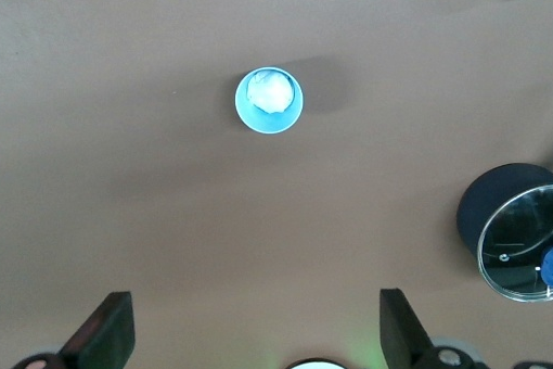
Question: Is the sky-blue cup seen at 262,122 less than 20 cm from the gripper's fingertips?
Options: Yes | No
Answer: No

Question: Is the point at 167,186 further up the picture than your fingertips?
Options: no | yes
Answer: yes

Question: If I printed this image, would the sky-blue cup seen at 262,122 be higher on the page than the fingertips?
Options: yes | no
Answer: yes

